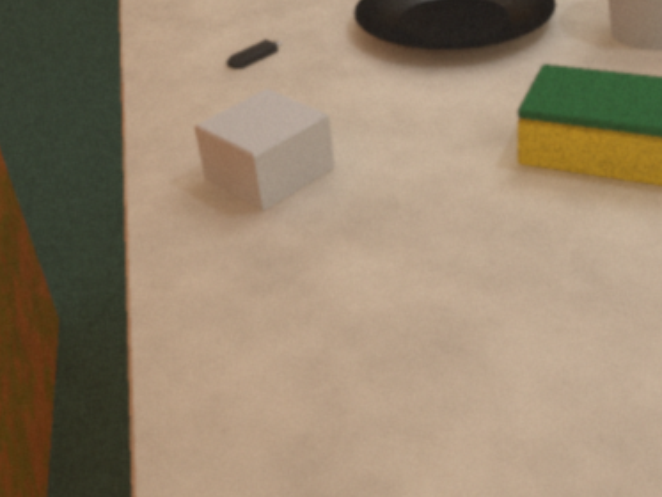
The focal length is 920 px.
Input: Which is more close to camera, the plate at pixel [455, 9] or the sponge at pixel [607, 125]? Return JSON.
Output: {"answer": "sponge"}
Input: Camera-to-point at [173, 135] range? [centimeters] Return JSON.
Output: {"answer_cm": 58.2}
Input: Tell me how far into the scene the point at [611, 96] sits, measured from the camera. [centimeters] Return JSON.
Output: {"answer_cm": 49.5}
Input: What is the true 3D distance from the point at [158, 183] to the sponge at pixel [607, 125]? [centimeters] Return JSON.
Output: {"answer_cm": 25.5}
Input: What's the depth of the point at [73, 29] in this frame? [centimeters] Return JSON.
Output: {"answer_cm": 228.3}
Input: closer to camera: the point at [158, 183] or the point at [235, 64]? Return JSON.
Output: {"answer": "point at [158, 183]"}
